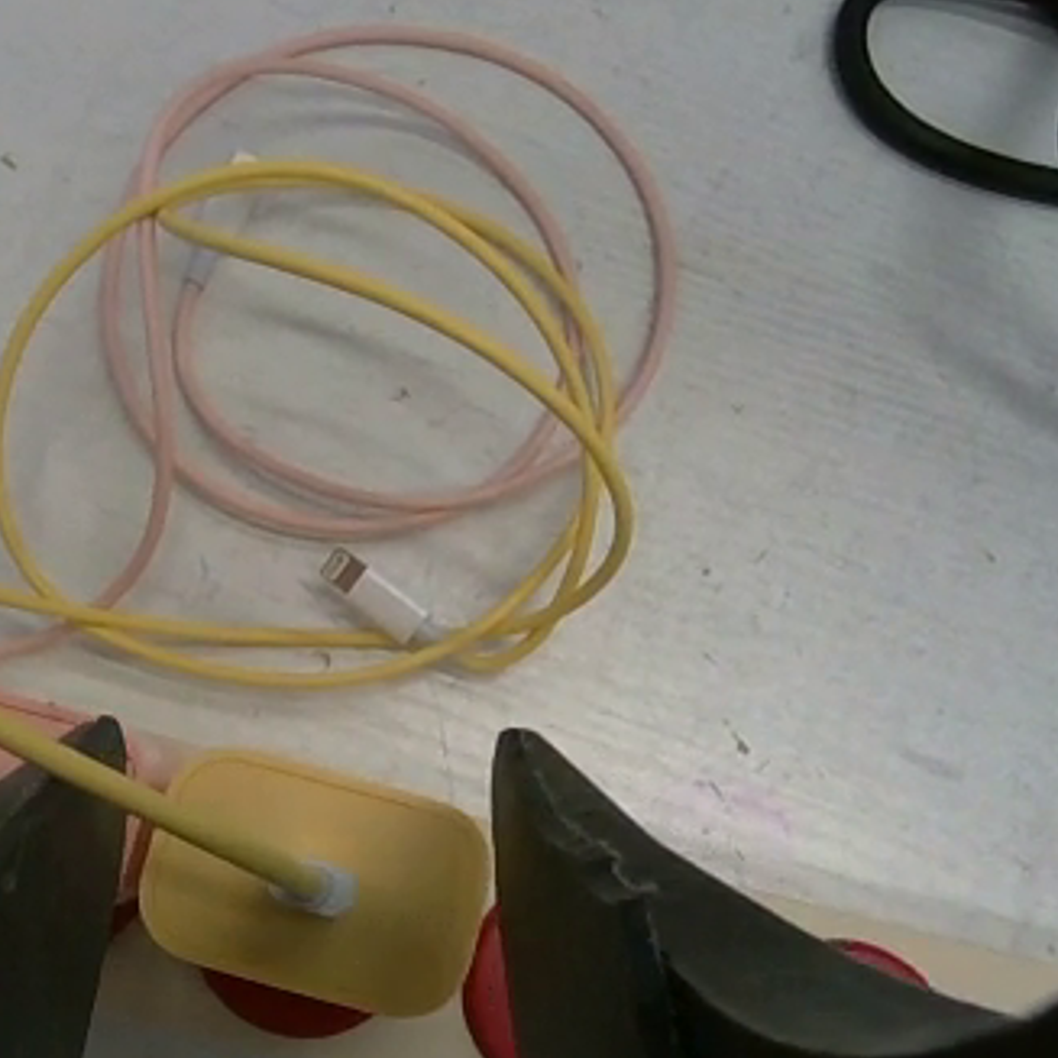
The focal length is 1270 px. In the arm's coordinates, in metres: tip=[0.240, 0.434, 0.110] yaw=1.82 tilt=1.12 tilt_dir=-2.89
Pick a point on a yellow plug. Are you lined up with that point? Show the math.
Yellow plug: pixel (312, 878)
Going straight down, the gripper lands at: (311, 774)
Error right in the picture ≈ 0.001 m
Error up in the picture ≈ -0.013 m
Picture right, in the arm's axes = (cos(yaw), sin(yaw)) = (cos(1.82), sin(1.82)) = (-0.247, 0.969)
Picture up, in the arm's axes = (-sin(yaw), cos(yaw)) = (-0.969, -0.247)
Move = error right × picture right + error up × picture up = 0.001 × (-0.247, 0.969) + (-0.013) × (-0.969, -0.247) = (0.012, 0.004) m
Goal = tip + move = (0.240, 0.434) + (0.012, 0.004) = (0.252, 0.438) m
Length of the move = √(0.012² + 0.004²) = 0.013 m
Lined up (within 0.02 m)? 0.013 < 0.02, so yes
